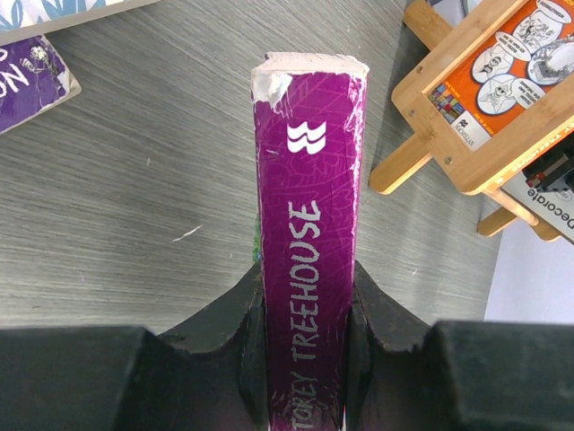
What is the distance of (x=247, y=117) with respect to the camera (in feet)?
0.97

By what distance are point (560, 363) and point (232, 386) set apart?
50 mm

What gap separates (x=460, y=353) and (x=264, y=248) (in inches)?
2.45

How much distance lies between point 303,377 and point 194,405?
5.3 centimetres

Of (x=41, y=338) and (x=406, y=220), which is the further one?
(x=406, y=220)

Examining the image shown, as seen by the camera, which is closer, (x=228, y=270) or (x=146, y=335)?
(x=146, y=335)

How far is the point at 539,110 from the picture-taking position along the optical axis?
0.30 m

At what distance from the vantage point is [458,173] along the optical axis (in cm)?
34.2

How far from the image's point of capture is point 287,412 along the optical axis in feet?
0.35

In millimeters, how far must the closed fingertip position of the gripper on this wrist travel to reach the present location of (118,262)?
148

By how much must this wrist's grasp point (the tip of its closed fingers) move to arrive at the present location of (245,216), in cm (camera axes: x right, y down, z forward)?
(-4.0, -1.8, 15.9)

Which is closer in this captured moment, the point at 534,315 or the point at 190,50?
the point at 190,50

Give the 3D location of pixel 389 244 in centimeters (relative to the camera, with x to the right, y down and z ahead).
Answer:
(12.4, 3.5, 45.9)

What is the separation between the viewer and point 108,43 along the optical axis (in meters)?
0.23

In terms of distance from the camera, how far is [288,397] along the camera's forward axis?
106 mm

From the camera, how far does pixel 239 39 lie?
0.28 meters

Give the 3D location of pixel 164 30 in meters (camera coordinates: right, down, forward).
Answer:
(-0.076, -0.115, 0.246)

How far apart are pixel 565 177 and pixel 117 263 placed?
1.357 feet

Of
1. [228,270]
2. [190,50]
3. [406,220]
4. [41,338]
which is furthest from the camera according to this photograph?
[406,220]

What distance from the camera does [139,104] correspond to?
24.2 centimetres

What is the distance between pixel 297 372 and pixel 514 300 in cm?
76.6

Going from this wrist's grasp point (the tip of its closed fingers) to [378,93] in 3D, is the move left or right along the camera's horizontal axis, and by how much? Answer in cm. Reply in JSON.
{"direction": "right", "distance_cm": 8.9}

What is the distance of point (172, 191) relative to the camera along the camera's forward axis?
264 millimetres

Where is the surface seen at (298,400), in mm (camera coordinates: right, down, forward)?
(3, 51, 106)

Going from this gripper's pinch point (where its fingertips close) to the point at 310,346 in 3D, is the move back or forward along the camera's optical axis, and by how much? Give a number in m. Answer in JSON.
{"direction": "back", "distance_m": 0.050}

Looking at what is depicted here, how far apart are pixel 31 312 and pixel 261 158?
200 mm

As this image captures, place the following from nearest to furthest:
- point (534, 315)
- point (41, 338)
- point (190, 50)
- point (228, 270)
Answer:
point (41, 338)
point (190, 50)
point (228, 270)
point (534, 315)
